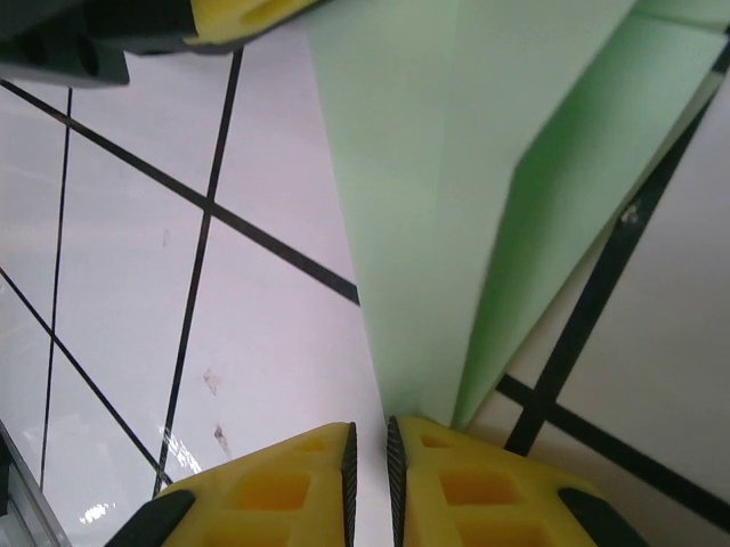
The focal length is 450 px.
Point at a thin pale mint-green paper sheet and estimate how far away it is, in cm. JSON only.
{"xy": [591, 154], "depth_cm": 6.7}
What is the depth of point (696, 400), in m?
0.06
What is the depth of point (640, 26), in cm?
6.2
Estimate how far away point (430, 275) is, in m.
0.09
